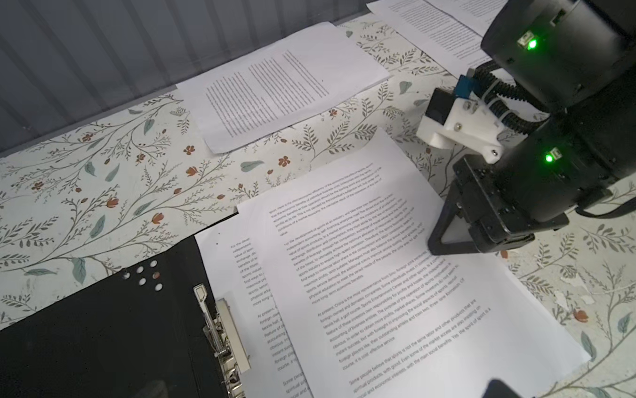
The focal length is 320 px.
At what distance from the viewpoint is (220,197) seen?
15.99 inches

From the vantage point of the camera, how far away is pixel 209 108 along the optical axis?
506 millimetres

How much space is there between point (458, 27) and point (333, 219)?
42.5 centimetres

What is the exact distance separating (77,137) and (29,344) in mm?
297

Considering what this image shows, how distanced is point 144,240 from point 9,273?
6.28 inches

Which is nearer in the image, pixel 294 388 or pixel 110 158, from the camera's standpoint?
pixel 294 388

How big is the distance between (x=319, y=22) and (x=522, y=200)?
1.764 feet

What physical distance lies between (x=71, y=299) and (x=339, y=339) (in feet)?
0.97

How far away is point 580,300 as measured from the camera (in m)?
0.29

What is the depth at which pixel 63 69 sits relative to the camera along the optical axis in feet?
1.64

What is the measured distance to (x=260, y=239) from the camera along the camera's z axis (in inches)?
14.17

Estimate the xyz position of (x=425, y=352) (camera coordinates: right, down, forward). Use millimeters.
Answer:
(98, 131, 279)

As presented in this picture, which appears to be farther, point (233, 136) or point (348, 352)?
point (233, 136)

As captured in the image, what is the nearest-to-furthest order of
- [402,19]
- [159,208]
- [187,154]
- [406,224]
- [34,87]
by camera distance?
[406,224]
[159,208]
[187,154]
[34,87]
[402,19]

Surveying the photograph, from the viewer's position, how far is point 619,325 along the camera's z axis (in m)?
0.28

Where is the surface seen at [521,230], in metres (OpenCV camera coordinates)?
(0.146, 0.022, 0.222)

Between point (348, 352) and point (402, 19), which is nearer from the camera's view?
point (348, 352)

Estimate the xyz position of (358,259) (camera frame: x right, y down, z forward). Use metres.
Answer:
(0.044, 0.061, 0.336)

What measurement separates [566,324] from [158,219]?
450mm

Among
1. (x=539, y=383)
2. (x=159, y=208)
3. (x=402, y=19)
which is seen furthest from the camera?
(x=402, y=19)

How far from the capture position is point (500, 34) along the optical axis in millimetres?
187

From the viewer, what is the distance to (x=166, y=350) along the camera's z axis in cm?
30.4

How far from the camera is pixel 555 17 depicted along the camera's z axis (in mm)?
164
